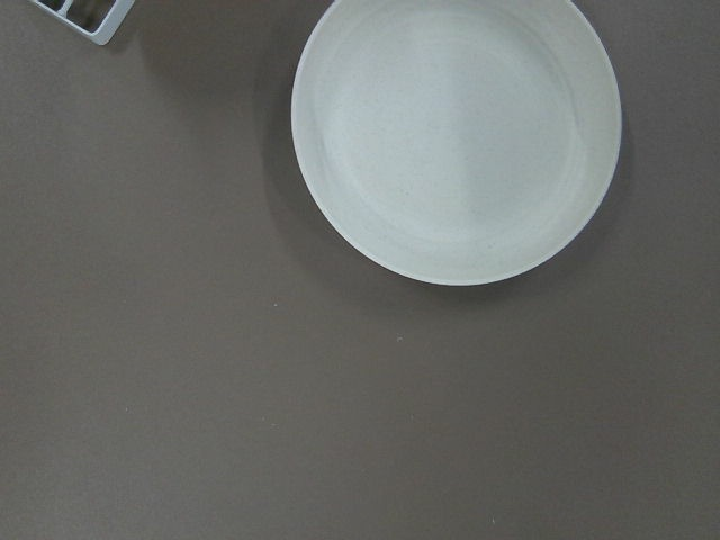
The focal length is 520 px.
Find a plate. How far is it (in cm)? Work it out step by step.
Pixel: (458, 123)
Edges: (294, 142), (619, 142)
Size in the image = 619 - 294 = 325 px
True size ≈ 20.1 cm
Distance = focal length * true size / size in the image = 520 * 20.1 / 325 = 32.2 cm
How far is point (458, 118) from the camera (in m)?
0.340
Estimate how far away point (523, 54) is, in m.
0.337
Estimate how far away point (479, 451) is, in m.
0.340
